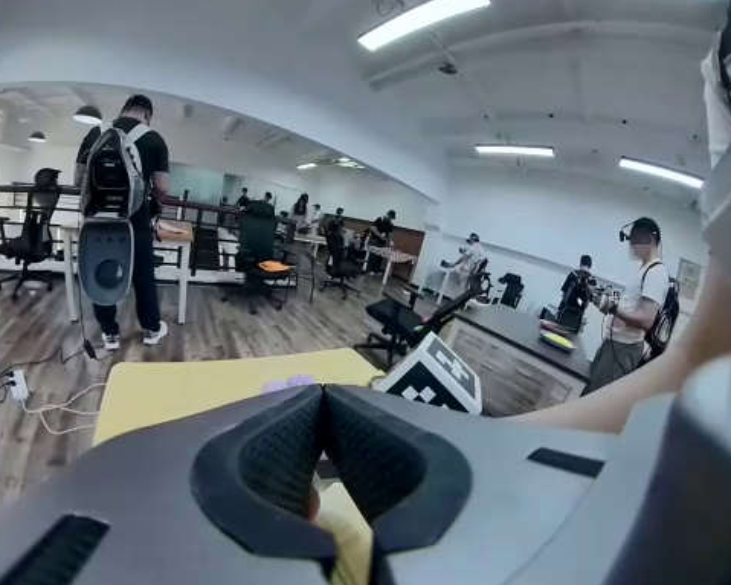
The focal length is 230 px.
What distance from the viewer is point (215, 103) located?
1.880 metres

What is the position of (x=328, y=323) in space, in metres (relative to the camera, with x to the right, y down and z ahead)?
(-0.427, 0.367, 2.710)

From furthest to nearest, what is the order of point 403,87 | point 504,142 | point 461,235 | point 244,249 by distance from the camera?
point 461,235 → point 504,142 → point 403,87 → point 244,249

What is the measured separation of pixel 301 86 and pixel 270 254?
8.433 ft

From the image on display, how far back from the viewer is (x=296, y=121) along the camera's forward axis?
2700mm

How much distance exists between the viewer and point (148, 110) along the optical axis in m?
0.800

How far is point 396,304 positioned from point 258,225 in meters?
1.824

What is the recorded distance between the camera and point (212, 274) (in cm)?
273.8

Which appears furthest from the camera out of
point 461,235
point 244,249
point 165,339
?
point 461,235

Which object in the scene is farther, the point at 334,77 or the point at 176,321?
the point at 334,77

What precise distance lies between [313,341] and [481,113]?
4.691m

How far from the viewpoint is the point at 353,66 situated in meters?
2.822

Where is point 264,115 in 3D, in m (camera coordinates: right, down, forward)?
(-1.252, -2.360, 2.357)

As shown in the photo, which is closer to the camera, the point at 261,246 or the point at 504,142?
the point at 261,246

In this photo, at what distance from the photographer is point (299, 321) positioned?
2.492 m

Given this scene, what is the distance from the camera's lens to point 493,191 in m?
5.062

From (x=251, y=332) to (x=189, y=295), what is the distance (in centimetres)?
97.6

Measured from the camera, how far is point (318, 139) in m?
3.031

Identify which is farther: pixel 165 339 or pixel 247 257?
pixel 247 257

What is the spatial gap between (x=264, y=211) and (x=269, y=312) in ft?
4.018

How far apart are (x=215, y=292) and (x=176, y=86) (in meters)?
2.599

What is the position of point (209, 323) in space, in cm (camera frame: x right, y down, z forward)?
(-142.3, 31.1, 183.4)

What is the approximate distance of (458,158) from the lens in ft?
16.982
